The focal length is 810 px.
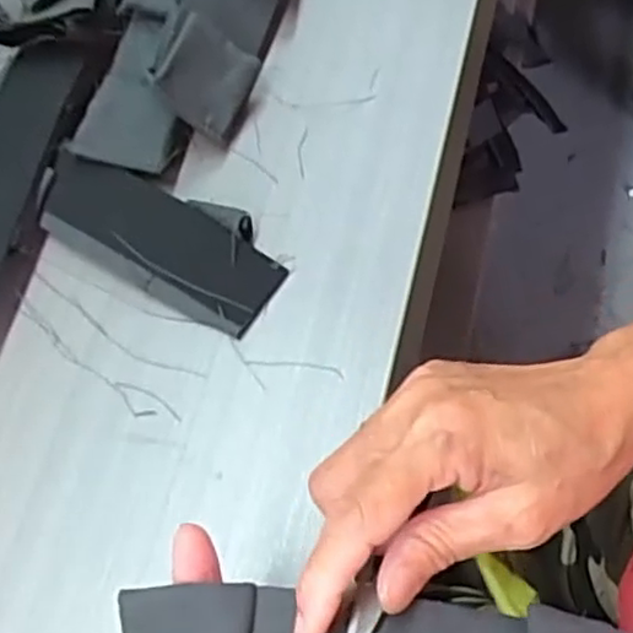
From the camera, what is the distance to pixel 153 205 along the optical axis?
1.378 feet

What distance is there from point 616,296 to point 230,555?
3.002 ft

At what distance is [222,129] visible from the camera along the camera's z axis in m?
0.44

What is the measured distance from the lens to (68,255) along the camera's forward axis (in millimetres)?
421

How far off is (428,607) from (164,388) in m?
0.17

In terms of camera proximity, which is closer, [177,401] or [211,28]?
[177,401]

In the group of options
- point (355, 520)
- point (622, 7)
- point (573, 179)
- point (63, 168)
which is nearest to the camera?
point (355, 520)

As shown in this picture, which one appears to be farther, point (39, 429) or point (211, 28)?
point (211, 28)

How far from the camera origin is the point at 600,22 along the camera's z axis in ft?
4.73

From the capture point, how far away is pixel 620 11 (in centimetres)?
144.0

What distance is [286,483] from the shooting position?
0.36 m

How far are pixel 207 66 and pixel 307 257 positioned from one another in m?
0.11

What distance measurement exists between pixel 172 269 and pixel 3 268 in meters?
0.08

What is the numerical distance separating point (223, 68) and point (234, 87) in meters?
0.01

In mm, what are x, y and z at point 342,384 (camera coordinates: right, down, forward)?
(13, 32, 377)

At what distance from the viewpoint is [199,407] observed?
381 millimetres

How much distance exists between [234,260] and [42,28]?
15.5cm

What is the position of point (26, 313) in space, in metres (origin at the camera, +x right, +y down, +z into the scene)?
(-0.138, -0.001, 0.415)

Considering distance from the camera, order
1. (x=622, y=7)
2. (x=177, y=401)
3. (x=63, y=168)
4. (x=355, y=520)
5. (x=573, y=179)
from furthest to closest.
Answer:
(x=622, y=7), (x=573, y=179), (x=63, y=168), (x=177, y=401), (x=355, y=520)

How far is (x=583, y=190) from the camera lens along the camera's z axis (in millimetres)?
1211

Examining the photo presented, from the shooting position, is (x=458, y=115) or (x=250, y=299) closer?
(x=250, y=299)

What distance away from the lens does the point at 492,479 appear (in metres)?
0.26

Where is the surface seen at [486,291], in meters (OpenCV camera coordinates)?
(0.250, -0.036, 1.159)
